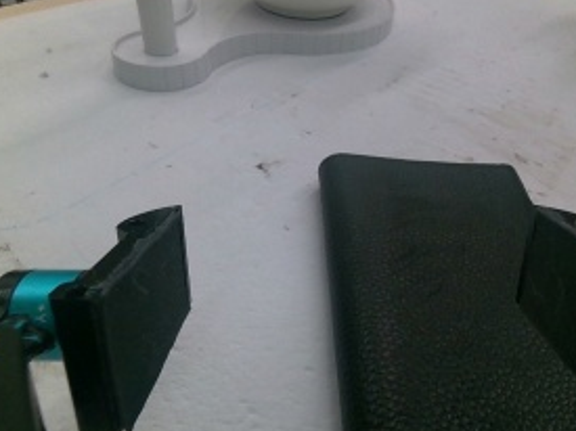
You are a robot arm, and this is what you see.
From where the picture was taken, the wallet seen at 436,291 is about 15 centimeters away.
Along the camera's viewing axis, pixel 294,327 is 16 centimeters out.
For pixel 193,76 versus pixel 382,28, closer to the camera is pixel 193,76.
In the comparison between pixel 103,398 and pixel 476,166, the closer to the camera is pixel 103,398.
